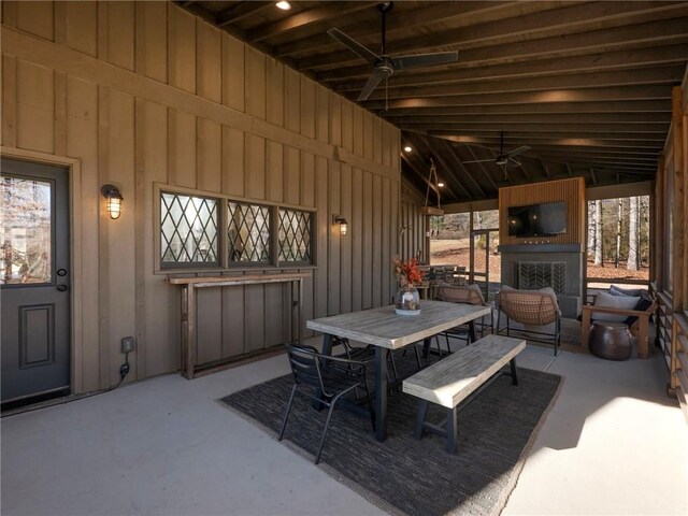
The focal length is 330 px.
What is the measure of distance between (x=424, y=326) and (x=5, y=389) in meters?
3.67

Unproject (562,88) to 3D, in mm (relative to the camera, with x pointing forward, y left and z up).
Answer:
(4473, -2935, 2271)

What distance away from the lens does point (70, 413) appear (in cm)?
287

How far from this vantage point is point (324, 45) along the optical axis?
4.65 m

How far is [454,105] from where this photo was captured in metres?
5.43

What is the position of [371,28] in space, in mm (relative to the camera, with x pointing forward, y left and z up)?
(4078, -335, 2807)

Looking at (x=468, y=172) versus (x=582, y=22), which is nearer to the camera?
(x=582, y=22)

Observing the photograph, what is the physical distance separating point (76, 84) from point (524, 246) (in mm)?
8955

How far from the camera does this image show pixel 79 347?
3.24 m

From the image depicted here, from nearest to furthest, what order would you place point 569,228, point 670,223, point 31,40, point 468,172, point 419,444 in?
1. point 419,444
2. point 31,40
3. point 670,223
4. point 569,228
5. point 468,172

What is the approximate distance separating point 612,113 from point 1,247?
7399mm

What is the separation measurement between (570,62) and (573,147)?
3.31m

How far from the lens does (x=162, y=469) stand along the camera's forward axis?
2.13 m

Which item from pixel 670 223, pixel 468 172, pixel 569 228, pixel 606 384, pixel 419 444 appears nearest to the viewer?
pixel 419 444

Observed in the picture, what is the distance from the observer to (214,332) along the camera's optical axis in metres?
4.26

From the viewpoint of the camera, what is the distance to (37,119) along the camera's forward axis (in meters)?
3.00

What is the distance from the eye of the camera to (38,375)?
3062mm

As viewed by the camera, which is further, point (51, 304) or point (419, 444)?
point (51, 304)

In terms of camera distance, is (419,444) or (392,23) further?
(392,23)

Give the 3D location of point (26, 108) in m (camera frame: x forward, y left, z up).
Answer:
(2.95, 2.81, 1.33)

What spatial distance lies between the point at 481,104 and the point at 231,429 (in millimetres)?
5501

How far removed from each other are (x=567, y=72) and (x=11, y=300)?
6.35 metres

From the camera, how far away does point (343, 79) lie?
548 centimetres
